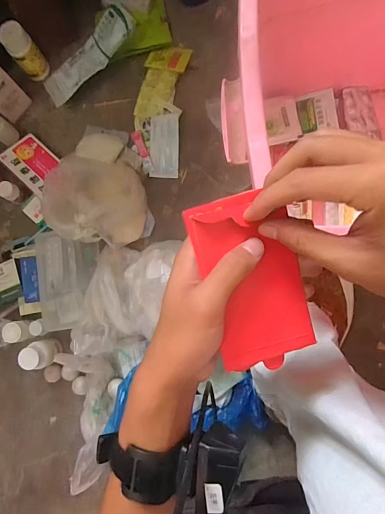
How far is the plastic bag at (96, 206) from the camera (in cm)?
55.0
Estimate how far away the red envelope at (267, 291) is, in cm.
24.1
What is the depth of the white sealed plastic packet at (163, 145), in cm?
60.6
